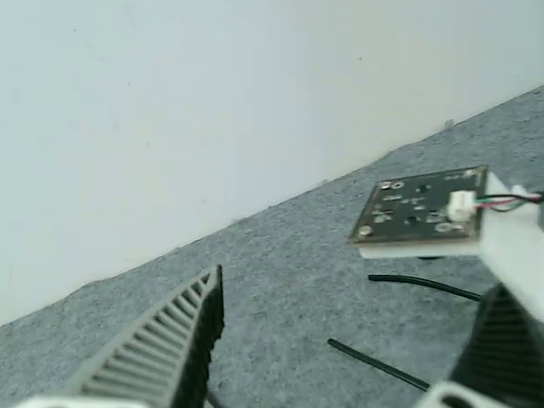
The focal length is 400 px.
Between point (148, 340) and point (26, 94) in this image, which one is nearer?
point (148, 340)

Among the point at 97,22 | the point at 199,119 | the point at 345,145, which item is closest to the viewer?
the point at 97,22

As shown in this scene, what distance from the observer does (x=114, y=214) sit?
442 mm

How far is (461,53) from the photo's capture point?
0.506m

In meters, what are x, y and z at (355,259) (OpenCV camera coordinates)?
(0.072, 0.048, 0.349)

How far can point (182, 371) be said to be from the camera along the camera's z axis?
0.082 meters

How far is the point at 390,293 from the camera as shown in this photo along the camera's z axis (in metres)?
0.301

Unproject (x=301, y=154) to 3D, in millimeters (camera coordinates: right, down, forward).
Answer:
(36, -60, 484)

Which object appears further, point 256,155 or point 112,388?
point 256,155

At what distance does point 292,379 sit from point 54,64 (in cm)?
34.5

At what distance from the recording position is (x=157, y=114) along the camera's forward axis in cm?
42.0

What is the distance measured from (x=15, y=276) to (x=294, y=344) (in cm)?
32.8

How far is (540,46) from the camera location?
53.8 centimetres

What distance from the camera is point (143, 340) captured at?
0.089 metres

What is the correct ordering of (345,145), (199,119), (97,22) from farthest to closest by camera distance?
1. (345,145)
2. (199,119)
3. (97,22)

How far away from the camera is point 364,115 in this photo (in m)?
0.493

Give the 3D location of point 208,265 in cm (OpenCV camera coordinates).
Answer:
(-6.6, 6.4, 41.9)

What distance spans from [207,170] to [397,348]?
0.926 ft

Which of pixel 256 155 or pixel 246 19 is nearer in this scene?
pixel 246 19

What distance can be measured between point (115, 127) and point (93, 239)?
0.128m

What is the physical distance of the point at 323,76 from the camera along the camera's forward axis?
46.1 cm

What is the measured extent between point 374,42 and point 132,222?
1.122 ft

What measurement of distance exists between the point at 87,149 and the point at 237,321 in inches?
9.27
